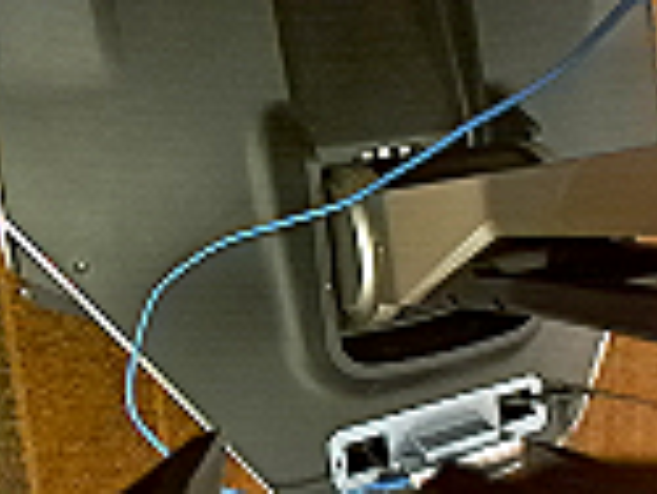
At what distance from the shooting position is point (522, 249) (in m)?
0.283

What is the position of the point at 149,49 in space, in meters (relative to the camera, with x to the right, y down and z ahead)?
(-0.136, -0.150, 0.354)

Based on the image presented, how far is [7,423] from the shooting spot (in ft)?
1.978

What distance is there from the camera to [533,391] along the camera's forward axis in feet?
1.554

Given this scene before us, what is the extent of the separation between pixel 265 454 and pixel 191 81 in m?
0.303

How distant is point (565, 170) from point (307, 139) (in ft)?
0.697

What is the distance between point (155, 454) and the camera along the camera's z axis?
0.672 meters

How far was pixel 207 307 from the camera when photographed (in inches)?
14.32

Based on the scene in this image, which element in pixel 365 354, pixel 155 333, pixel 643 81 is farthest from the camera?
pixel 643 81

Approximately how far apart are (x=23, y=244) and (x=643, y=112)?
1.965 ft

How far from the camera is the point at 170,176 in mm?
359

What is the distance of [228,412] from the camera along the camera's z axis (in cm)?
37.2

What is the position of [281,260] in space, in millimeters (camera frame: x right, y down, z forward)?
(-38, 10, 375)

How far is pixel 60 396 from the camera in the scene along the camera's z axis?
2.036ft

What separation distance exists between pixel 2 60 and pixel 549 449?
0.567 m

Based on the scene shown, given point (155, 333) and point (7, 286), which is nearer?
point (155, 333)

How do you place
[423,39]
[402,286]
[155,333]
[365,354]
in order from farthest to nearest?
1. [423,39]
2. [365,354]
3. [155,333]
4. [402,286]

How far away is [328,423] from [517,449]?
19.6 cm

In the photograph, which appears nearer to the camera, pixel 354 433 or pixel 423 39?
pixel 354 433

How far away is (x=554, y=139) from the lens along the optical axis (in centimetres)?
48.4

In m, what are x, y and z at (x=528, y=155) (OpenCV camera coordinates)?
(0.153, -0.071, 0.381)

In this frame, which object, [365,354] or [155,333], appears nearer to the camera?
[155,333]

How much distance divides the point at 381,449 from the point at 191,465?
350 millimetres
